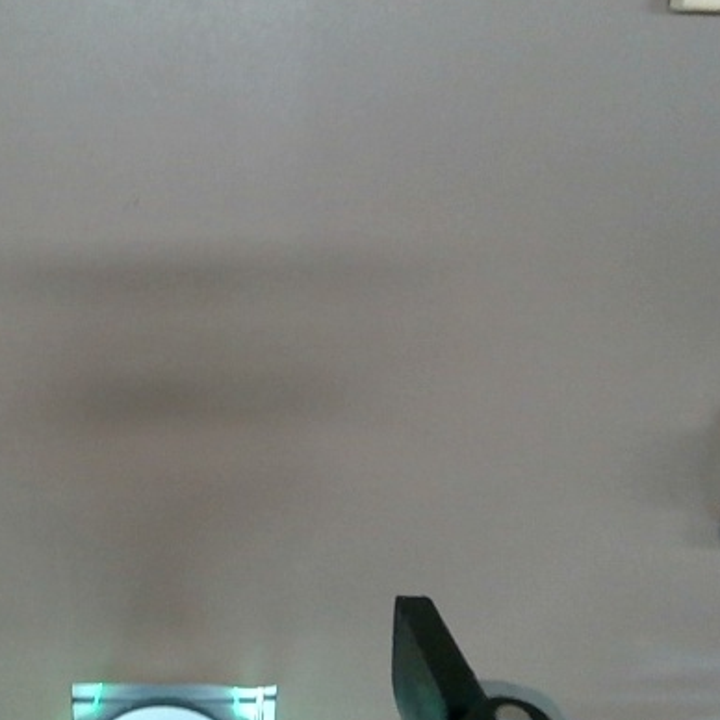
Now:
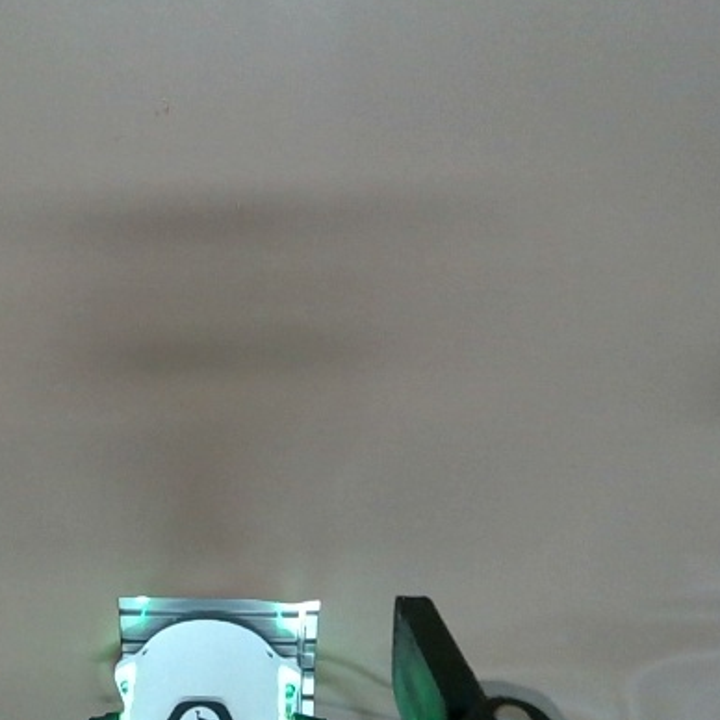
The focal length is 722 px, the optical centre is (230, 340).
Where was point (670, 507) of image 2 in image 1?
[619, 588]
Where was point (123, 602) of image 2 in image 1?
[76, 689]
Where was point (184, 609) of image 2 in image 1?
[140, 696]
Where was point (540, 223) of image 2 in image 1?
[491, 314]
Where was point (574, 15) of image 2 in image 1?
[518, 126]
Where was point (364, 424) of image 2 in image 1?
[323, 505]
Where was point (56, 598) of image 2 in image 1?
[7, 685]
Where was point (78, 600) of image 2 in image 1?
[30, 686]
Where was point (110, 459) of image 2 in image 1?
[68, 540]
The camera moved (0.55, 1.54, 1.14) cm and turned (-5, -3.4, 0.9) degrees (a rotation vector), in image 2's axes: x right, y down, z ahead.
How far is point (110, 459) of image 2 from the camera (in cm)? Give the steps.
Match in image 1: (68, 540)
Lens distortion: small
With the camera's turn undone = (68, 540) rotated by (5, 3.4, -0.9) degrees = (118, 474)
Parallax in y = 474 - 459 = 15 px
Pixels from centre = 474 - 340 = 134 px
Depth = (focal length * move down - pixels from centre * move ahead) / parallax = (722 * 1.54 - 134 * 1.14) / 15 = (1111.88 - 152.76) / 15 = 959.12 / 15 = 63.9 cm
